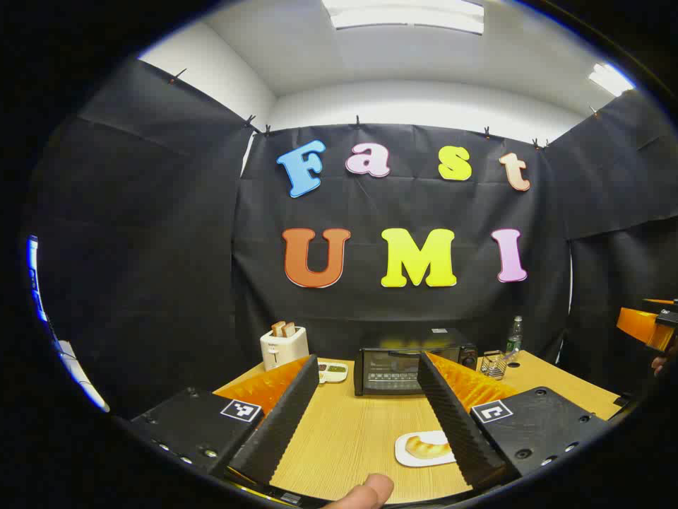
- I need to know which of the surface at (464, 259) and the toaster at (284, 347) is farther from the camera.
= surface at (464, 259)
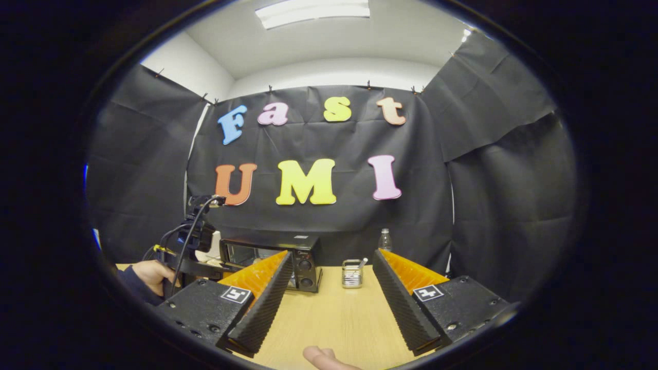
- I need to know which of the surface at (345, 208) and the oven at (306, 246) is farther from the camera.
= surface at (345, 208)
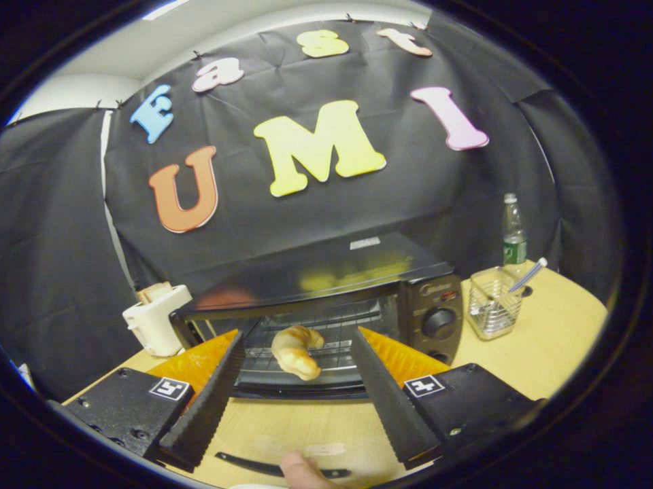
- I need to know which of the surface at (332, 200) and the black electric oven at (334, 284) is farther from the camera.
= surface at (332, 200)
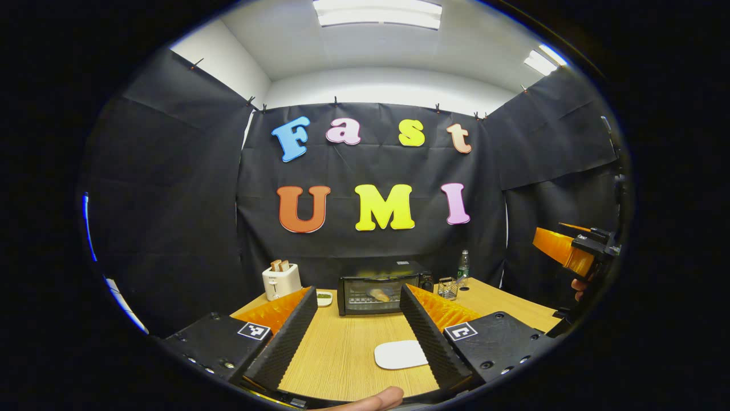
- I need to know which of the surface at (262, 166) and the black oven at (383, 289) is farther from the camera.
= surface at (262, 166)
